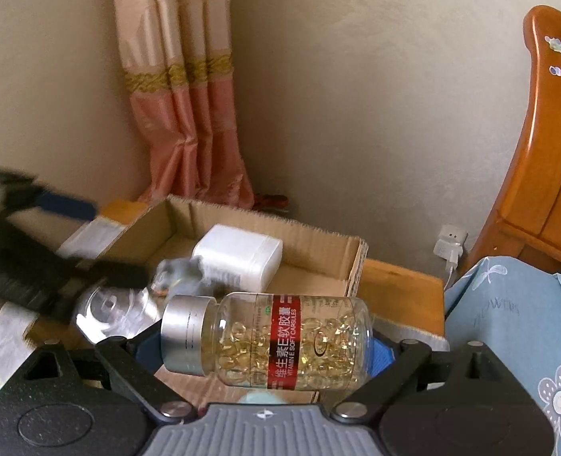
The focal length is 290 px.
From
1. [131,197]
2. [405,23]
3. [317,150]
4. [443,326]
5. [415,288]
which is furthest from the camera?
[317,150]

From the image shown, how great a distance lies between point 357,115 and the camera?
74.5cm

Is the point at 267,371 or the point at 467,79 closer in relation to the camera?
the point at 267,371

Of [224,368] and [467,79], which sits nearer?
[224,368]

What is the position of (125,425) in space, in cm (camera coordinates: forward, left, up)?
(4.3, 3.1, -3.9)

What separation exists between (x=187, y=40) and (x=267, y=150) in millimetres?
463

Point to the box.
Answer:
(355, 260)

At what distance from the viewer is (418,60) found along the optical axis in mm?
589

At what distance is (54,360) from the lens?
0.210 ft

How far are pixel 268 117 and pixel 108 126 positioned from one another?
0.460 metres

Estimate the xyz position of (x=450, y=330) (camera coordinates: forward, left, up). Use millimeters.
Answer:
(589, -407, -232)

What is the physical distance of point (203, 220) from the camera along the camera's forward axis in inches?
14.10

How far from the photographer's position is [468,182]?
69.0 cm

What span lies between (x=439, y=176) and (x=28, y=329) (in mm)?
887

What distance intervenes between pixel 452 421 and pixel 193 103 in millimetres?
692

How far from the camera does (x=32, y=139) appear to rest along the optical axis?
1.398 feet

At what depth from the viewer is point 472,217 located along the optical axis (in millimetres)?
735

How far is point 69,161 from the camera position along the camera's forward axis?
529mm
